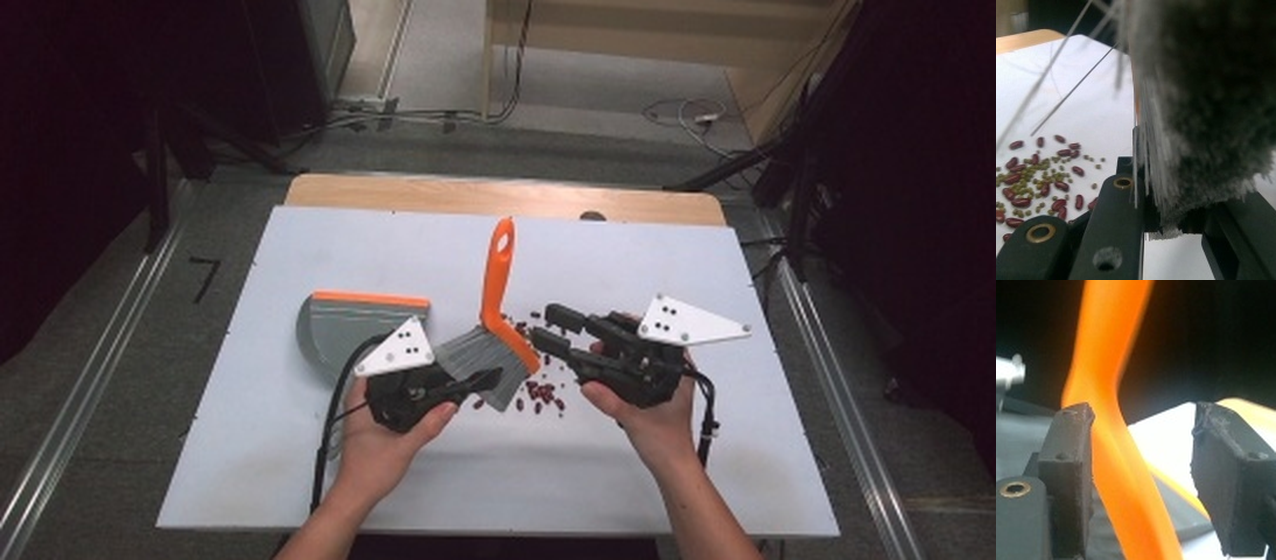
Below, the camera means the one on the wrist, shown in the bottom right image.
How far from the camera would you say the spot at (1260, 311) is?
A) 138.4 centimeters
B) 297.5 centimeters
A

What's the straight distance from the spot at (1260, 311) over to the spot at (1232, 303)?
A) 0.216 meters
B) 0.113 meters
A

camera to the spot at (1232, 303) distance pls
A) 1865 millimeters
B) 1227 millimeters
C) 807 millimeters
B

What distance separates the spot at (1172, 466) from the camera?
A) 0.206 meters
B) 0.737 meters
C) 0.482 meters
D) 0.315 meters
C

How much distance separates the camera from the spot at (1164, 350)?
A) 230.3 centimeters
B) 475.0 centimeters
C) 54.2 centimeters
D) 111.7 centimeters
D

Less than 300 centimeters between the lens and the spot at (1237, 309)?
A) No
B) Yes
B

